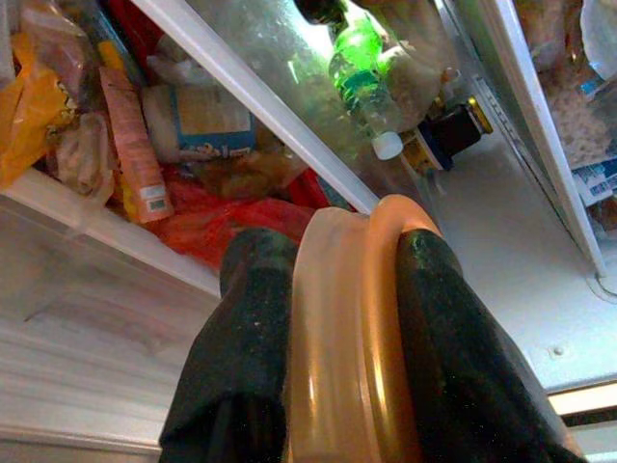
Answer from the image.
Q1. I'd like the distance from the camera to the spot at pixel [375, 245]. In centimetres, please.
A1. 8.4 cm

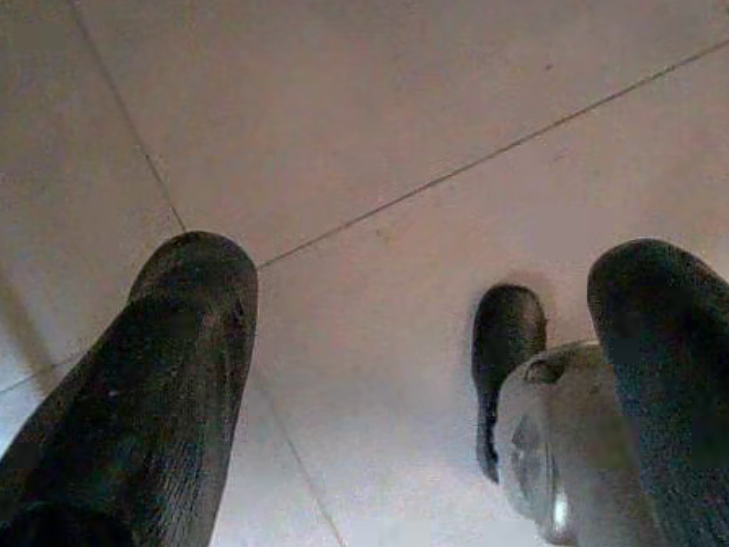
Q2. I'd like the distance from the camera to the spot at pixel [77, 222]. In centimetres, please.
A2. 67.8 cm

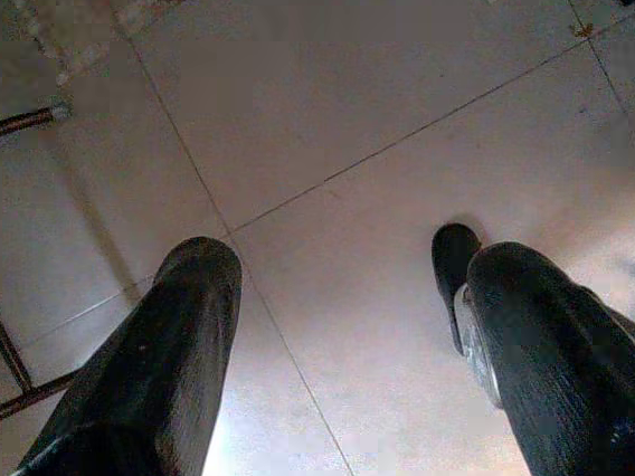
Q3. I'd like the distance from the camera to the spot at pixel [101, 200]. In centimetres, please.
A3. 77.5 cm

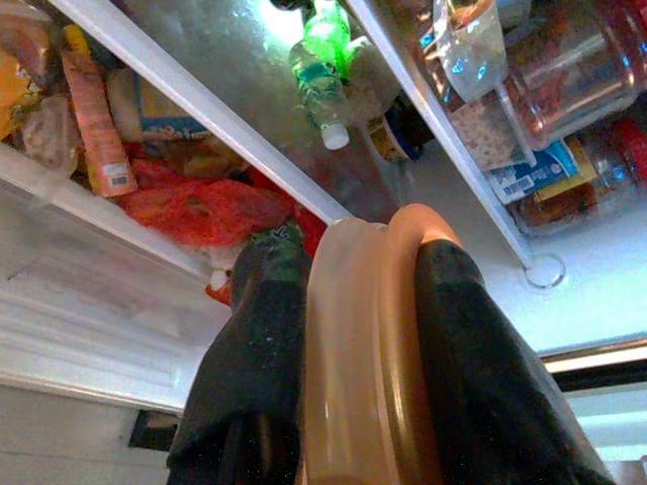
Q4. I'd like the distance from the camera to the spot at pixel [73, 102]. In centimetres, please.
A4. 40.5 cm

